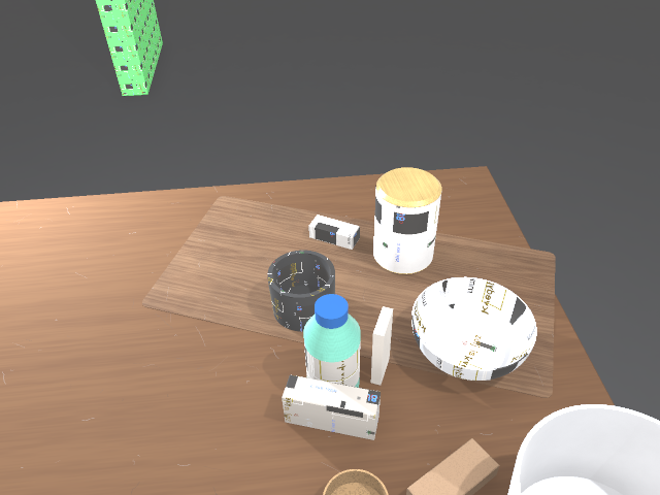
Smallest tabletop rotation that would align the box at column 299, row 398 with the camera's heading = 76°
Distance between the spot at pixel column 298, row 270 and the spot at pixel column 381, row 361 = 16.2 cm
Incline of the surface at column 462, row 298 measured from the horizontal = 58°
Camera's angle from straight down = 48°
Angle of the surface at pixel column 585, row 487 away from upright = 90°
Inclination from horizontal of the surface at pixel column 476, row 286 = 80°
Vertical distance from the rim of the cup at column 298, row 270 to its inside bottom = 5.0 cm
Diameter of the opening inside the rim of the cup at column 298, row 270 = 6.4 cm
